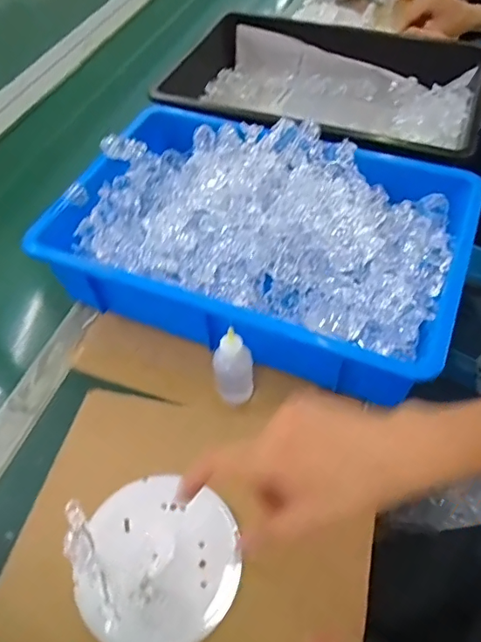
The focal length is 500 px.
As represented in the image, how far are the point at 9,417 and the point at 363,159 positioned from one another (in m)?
0.458

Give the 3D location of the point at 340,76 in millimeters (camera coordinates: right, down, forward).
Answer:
(157, -382, 783)

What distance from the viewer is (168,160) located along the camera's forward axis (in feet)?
2.056

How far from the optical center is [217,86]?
785 mm

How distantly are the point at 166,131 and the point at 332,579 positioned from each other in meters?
0.546

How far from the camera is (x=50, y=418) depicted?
49.8cm

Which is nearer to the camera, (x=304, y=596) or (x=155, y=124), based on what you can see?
(x=304, y=596)

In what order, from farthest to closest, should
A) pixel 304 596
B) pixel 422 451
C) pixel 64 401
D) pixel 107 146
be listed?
pixel 107 146 → pixel 64 401 → pixel 304 596 → pixel 422 451

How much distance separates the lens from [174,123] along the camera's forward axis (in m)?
0.641

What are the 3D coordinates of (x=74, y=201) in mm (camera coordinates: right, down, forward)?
(-177, -128, 541)

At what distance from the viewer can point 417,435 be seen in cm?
28.9

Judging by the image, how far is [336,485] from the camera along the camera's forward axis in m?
0.295

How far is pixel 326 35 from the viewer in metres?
0.754

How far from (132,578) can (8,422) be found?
203 mm

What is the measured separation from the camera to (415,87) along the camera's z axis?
2.482 feet

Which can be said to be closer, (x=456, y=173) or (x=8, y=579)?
(x=8, y=579)

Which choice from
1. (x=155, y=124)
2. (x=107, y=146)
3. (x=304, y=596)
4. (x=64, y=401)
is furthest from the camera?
(x=155, y=124)

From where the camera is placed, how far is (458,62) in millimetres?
707

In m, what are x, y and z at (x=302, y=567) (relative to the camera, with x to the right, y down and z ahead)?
(0.049, 0.194, 0.390)

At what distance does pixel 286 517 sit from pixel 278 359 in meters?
0.199

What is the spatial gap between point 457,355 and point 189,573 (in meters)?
0.946

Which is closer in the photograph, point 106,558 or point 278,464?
point 278,464

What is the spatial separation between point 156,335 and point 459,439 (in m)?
0.330
